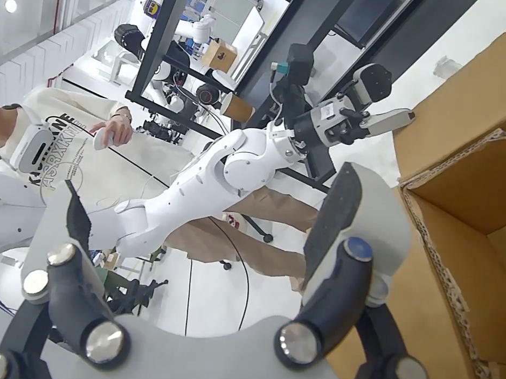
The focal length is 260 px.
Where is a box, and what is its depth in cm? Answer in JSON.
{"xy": [220, 56], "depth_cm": 158.5}
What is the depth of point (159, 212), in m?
0.50
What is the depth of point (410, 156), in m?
0.27
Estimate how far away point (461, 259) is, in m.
0.22
